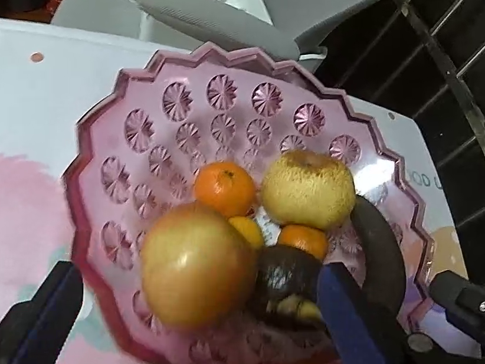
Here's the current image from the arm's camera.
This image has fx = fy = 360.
Does a 30 mm opening suffice to grasp the yellow pear across its width? Answer yes or no. No
Which one is farther, camera-wise: the red-yellow apple or the dark fruit? the dark fruit
How far does the yellow pear lie from the point of view of this shot? The camera is 241 mm from the yellow pear.
